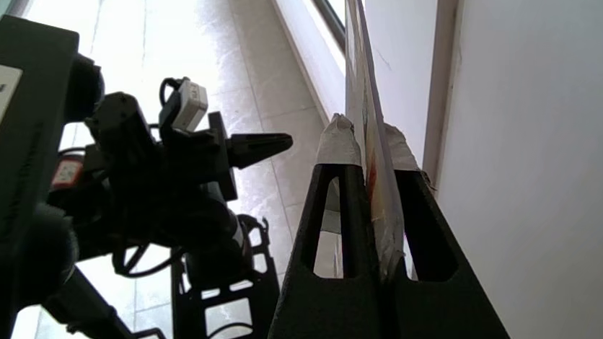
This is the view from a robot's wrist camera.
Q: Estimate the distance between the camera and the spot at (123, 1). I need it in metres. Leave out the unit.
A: 3.54
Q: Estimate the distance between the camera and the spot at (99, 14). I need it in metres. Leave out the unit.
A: 3.46
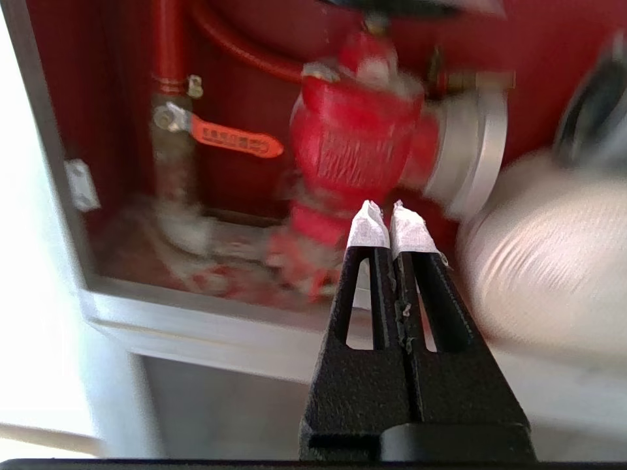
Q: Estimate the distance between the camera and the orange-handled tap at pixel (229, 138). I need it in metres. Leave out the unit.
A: 0.32
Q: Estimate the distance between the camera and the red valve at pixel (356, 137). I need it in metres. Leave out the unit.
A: 0.30
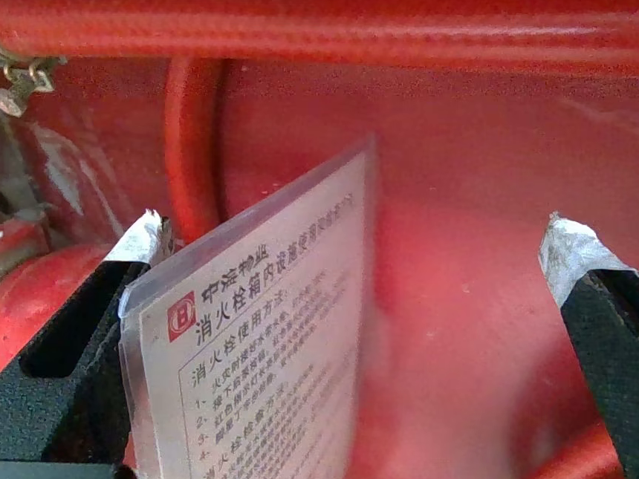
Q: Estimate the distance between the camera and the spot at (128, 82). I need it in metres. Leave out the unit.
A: 0.26
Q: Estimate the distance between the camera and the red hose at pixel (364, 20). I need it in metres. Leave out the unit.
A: 0.11
